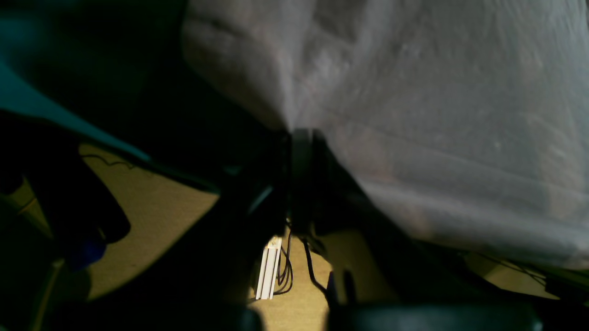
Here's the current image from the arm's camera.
Let me check the distance from pixel <434, 27> to pixel <541, 82>.
(A) 10 cm
(B) 6 cm
(A)
What's the distance to pixel <499, 31> from the camera position?
(A) 8 cm
(B) 38 cm
(C) 17 cm
(C)
What depth does the camera see pixel <345, 79> at?
(A) 15 cm
(B) 31 cm
(A)
Does the camera see pixel <434, 27> from a shorter distance than pixel <72, 51>?
(A) Yes
(B) No
(B)
Need depth of pixel <541, 82> from the camera.
(A) 12 cm
(B) 19 cm
(B)
camera to pixel <55, 38> distance pls
(A) 6 cm
(B) 11 cm
(B)
Can you measure pixel <499, 31> to pixel <72, 51>?
(A) 54 cm
(B) 26 cm
(B)
